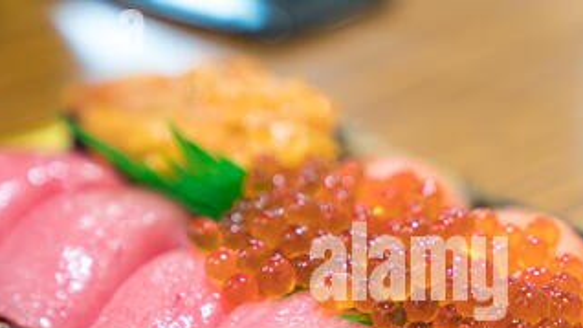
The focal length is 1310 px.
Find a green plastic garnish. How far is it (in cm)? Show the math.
Pixel: (184, 174)
Opposite edges: (65, 120), (241, 193)
Size in the image = √((241 - 65)² + (193 - 120)²) = 191 px
Actual size ≈ 4.1 cm
Depth = focal length × actual size / size in the image = 1310 × 4.1 / 191 = 28.1 cm
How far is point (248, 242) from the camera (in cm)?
25.2
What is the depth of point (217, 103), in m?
0.32
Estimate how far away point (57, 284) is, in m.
0.27
